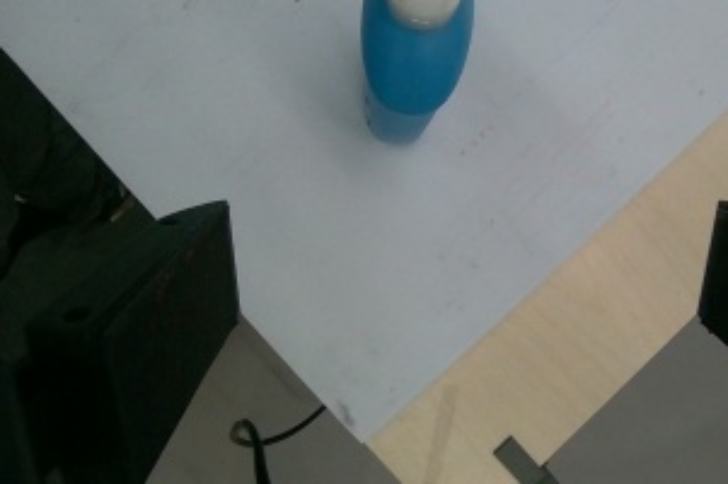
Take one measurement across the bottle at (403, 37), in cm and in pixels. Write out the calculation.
Real size ≈ 5.0 cm
Opposite edges: (361, 37), (470, 37)
Size in pixels = 470 − 361 = 109 px
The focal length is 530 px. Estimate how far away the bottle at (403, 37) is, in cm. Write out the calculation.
Depth = focal length × real size / size in pixels = 530 × 5.0 / 109 = 24.3 cm
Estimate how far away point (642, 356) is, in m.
0.424
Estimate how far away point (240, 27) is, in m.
0.400
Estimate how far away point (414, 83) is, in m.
0.247
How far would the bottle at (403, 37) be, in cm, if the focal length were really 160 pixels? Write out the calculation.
Depth = focal length × real size / size in pixels = 160 × 5.0 / 109 = 7.3 cm
